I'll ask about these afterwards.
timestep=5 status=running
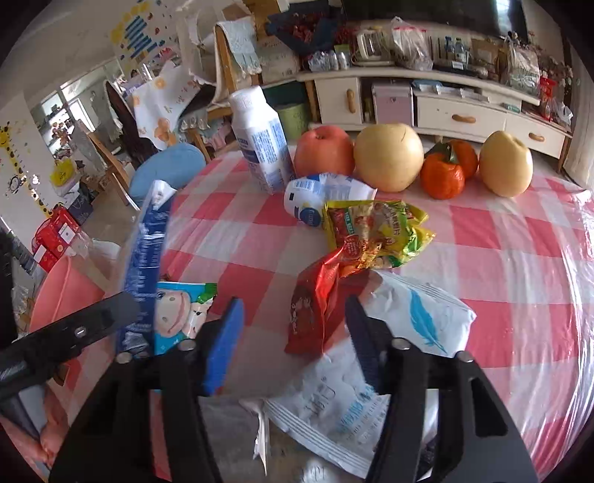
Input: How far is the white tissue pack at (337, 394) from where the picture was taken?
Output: About 10.8cm.
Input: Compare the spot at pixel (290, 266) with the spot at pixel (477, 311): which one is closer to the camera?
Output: The spot at pixel (477, 311).
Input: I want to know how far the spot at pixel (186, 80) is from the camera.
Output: About 93.7cm.
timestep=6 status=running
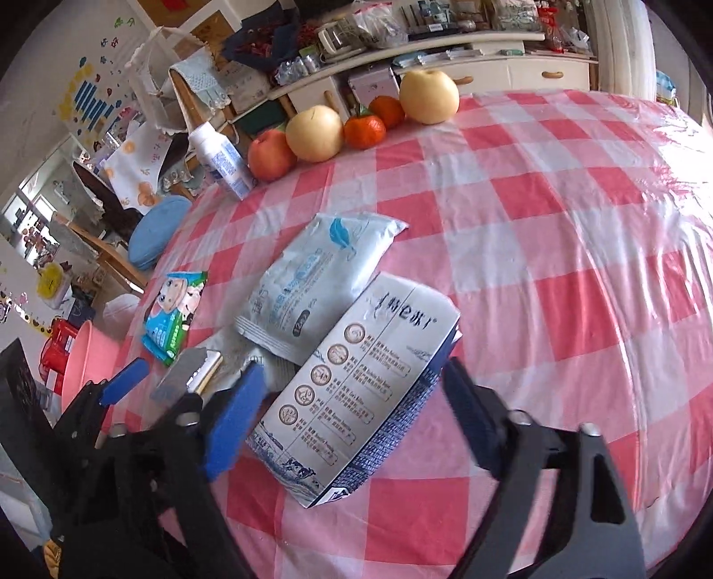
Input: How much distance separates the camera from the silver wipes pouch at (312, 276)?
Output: About 19.7cm.
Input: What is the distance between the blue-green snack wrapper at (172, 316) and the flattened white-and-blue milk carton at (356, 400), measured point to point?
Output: About 23.7cm.
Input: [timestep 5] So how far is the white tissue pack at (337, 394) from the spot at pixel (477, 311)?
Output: About 12.8cm.
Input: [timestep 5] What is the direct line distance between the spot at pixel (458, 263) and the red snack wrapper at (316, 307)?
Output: About 13.8cm.
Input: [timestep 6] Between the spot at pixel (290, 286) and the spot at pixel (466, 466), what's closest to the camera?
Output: The spot at pixel (466, 466).
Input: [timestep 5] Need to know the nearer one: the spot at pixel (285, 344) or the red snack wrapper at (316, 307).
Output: The red snack wrapper at (316, 307).
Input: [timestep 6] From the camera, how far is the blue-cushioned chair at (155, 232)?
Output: About 65.6cm.
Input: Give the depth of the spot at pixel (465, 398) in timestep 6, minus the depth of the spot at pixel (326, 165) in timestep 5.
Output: -15.1cm.
